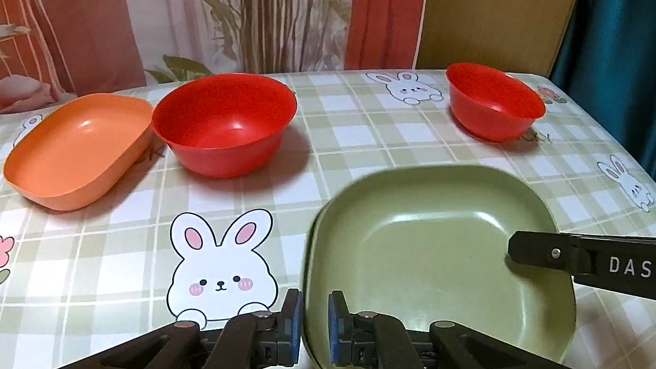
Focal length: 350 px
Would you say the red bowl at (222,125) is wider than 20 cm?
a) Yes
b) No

b) No

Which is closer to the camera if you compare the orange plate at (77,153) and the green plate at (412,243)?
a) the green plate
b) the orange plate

a) the green plate

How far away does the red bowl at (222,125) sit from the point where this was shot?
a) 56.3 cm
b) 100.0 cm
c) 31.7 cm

c) 31.7 cm

